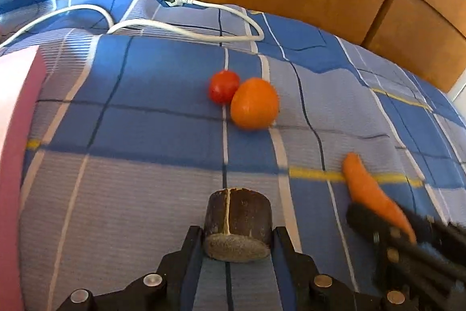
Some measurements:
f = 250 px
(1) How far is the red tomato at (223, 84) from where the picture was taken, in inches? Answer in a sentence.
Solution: Along the camera's viewing axis, the red tomato at (223, 84) is 7.4 in out.
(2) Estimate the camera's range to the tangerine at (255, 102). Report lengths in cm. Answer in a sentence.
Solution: The camera is separated from the tangerine at (255, 102) by 16.6 cm.
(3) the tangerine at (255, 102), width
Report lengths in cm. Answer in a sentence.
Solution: The width of the tangerine at (255, 102) is 3.4 cm.
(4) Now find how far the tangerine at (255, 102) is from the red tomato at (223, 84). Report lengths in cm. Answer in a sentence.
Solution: Going straight from the red tomato at (223, 84) to the tangerine at (255, 102) covers 3.7 cm.
